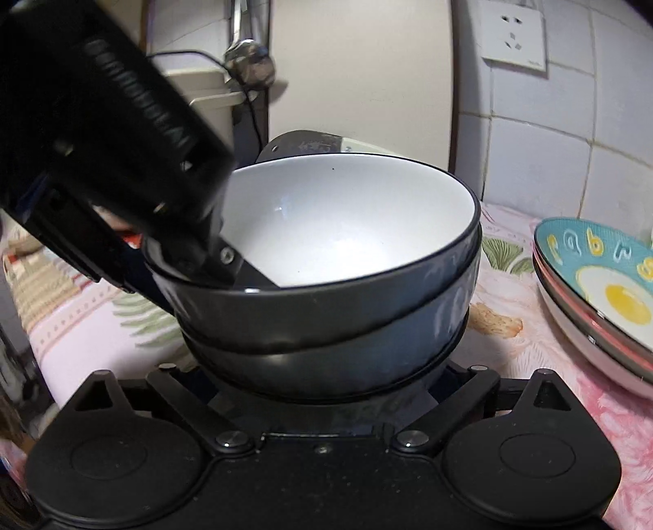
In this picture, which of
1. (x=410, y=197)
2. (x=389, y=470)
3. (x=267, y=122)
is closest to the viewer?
(x=389, y=470)

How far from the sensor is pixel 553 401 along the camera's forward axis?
66 mm

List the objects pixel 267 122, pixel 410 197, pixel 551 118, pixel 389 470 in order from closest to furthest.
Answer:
pixel 389 470, pixel 410 197, pixel 551 118, pixel 267 122

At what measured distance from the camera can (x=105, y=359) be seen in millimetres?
164

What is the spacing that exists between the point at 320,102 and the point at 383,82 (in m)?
0.09

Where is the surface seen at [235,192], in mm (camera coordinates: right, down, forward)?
(-40, -42, 134)

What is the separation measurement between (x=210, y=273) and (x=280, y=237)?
6.2 centimetres

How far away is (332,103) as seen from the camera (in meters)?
0.35

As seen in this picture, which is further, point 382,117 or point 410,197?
point 382,117

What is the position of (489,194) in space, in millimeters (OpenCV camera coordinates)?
(227, -120, 358)

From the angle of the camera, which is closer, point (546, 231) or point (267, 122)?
point (546, 231)

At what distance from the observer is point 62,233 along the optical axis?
0.09 metres

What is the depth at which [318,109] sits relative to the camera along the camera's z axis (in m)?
0.36

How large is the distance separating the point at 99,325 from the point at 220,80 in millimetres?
354

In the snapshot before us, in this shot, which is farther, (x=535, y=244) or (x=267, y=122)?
(x=267, y=122)

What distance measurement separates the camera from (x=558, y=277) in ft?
0.44

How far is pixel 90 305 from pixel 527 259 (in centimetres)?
40.5

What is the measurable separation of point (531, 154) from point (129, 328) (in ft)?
1.55

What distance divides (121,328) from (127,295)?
46 millimetres

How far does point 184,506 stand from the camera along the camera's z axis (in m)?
0.04

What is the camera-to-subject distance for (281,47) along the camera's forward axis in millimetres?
344

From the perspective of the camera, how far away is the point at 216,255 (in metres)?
0.08

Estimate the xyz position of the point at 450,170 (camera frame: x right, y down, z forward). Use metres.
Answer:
(0.151, -0.132, 0.320)
